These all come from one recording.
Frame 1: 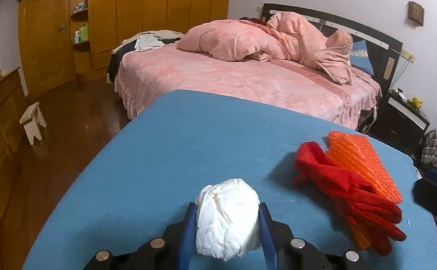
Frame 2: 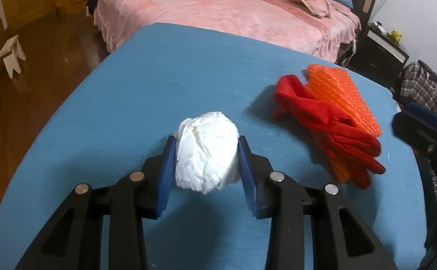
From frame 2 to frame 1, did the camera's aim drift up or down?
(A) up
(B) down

A

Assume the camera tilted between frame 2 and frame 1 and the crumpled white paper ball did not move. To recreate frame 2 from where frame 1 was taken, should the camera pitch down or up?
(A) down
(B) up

A

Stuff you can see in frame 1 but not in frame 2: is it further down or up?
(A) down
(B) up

B

